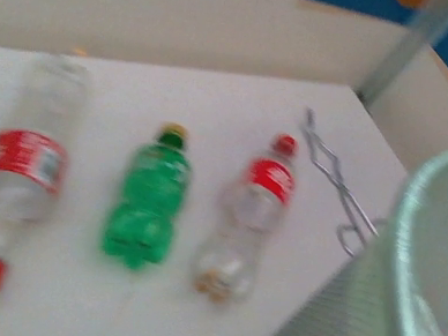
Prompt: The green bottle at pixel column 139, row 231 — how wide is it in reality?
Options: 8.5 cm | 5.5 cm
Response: 5.5 cm

